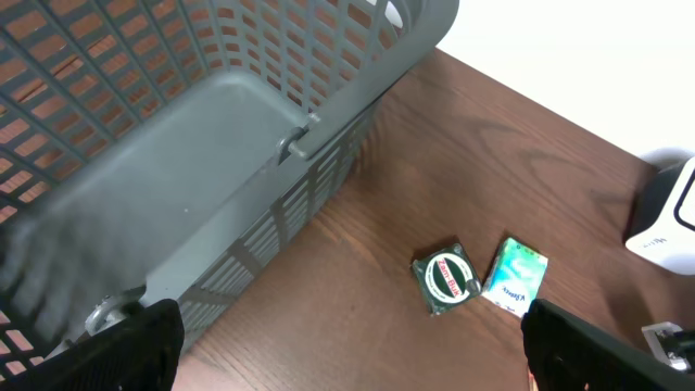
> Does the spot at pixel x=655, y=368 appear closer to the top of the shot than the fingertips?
No.
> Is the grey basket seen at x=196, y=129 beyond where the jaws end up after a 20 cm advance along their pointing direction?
yes
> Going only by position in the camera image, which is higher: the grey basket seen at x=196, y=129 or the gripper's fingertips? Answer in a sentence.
In the camera image, the grey basket seen at x=196, y=129 appears higher than the gripper's fingertips.
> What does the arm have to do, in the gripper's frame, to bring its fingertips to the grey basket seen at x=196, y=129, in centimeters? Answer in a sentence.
Go 20.2 cm to the left, 5.2 cm down and 37.9 cm forward.
